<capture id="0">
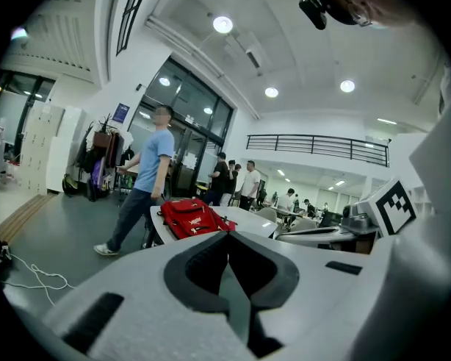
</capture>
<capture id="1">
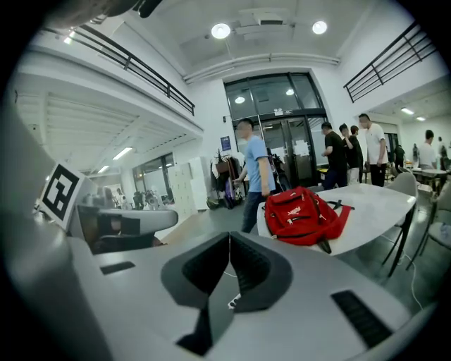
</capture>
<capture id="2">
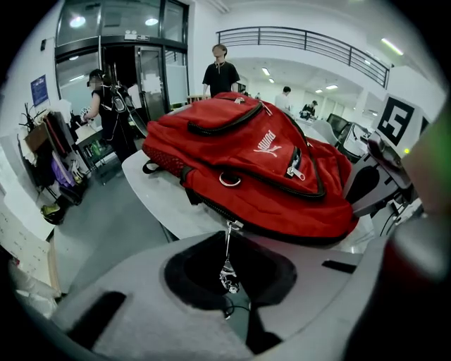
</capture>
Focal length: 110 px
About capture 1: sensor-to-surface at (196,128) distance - 2.98 m.
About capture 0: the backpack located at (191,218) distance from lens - 0.65 m.
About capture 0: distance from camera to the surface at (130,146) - 2.08 m.
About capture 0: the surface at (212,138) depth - 4.31 m.
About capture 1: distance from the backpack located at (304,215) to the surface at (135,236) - 0.64 m.
